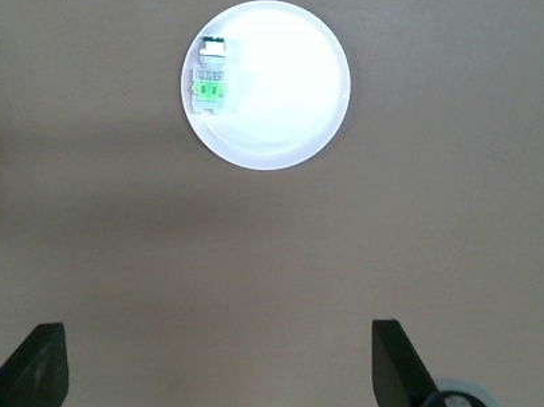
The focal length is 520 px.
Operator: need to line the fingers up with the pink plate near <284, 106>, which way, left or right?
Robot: Right
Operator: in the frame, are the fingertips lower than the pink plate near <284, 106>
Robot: Yep
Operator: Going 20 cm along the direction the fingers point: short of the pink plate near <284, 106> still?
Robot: Yep
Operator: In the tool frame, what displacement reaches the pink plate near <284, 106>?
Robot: Right 5.0 cm; up 5.1 cm; forward 42.8 cm
